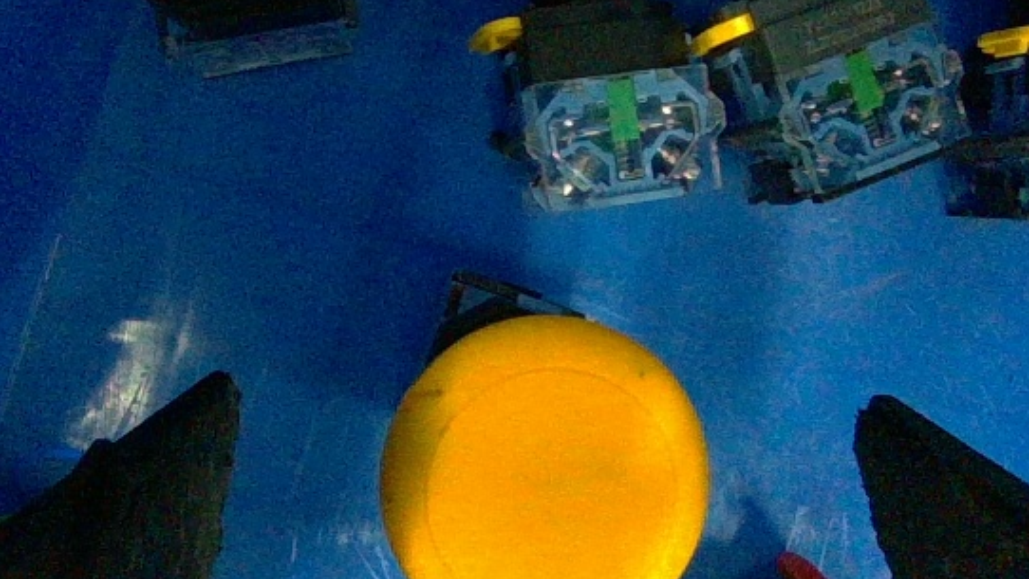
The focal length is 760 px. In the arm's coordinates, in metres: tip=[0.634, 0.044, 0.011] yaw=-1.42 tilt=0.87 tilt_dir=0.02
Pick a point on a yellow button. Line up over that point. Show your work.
Yellow button: pixel (545, 483)
Spot straight below the gripper: (537, 397)
Gap right in the picture ≈ -0.004 m
Gap up in the picture ≈ -0.012 m
Picture right, in the arm's axes = (cos(yaw), sin(yaw)) = (cos(-1.42), sin(-1.42)) = (0.150, -0.989)
Picture up, in the arm's axes = (-sin(yaw), cos(yaw)) = (0.989, 0.150)
Move = gap right · picture right + gap up · picture up = -0.004 · (0.150, -0.989) + (-0.012) · (0.989, 0.150) = (-0.012, 0.002) m
Goal = tip + move = (0.634, 0.044) + (-0.012, 0.002) = (0.622, 0.046) m
Distance to move = √((-0.012)² + 0.002²) = 0.012 m
Lined up already (within 0.02 m)? 0.012 < 0.02, so yes
